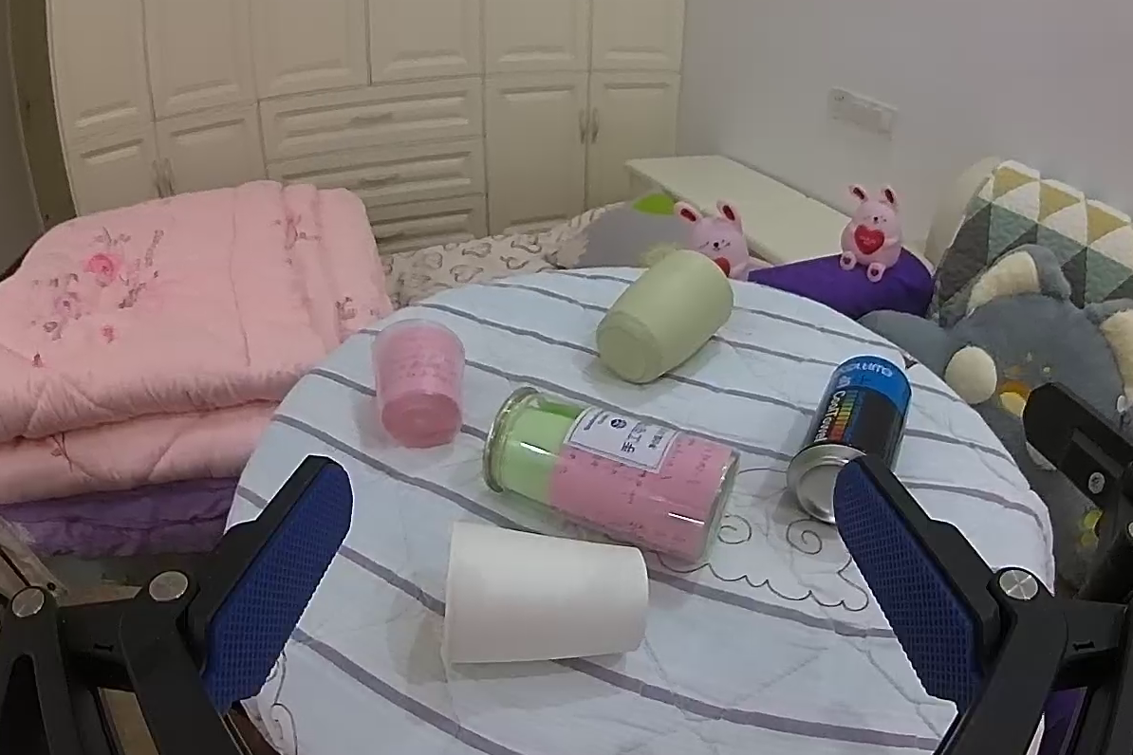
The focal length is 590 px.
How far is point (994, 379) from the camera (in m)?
0.720
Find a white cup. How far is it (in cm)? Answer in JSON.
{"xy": [546, 594], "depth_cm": 22.0}
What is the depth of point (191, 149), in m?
1.610
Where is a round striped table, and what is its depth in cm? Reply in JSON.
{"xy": [697, 741], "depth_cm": 19.8}
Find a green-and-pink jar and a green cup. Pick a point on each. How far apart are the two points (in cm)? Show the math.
Green-and-pink jar: pixel (612, 475), depth ≈ 28.8 cm
Green cup: pixel (664, 328), depth ≈ 43.0 cm
Difference in the image plane ≈ 8.0 cm
Depth difference = 43.0 - 28.8 = 14.2 cm
Straight-line distance = √(difference in the image plane² + depth difference²) = √(8.0² + 14.2²) = 16.3 cm
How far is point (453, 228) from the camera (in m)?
2.113
